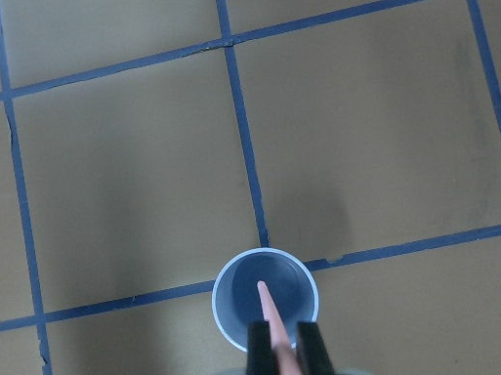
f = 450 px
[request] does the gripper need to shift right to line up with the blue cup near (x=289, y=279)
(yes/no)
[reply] Yes.
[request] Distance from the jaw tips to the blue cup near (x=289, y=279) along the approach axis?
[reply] Around 24 centimetres.
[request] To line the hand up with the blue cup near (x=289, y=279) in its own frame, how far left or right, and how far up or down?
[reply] 2 centimetres to the right, 5 centimetres down.
